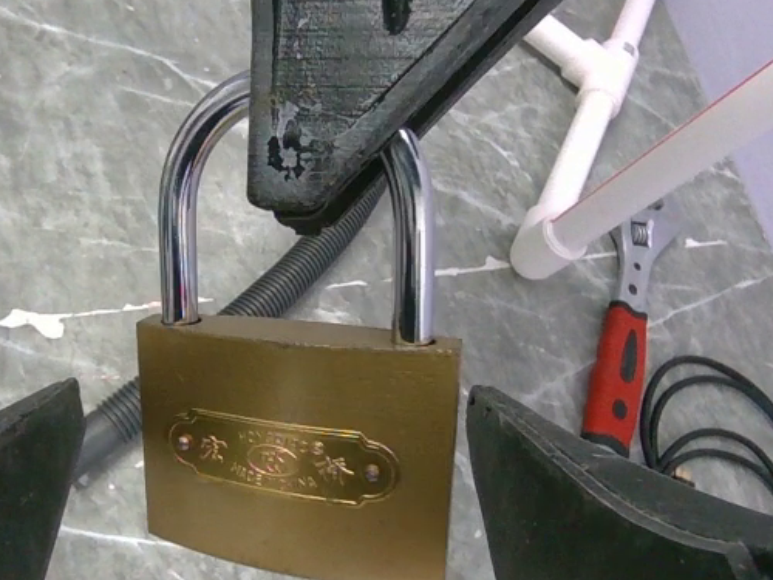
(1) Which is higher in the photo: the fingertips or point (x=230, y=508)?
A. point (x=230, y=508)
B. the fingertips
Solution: B
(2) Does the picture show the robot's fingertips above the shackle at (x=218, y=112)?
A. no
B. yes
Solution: A
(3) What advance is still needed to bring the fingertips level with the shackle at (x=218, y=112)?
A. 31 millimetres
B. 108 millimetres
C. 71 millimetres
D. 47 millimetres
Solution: A
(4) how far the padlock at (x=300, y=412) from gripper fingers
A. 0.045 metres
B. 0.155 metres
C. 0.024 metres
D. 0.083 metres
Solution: C
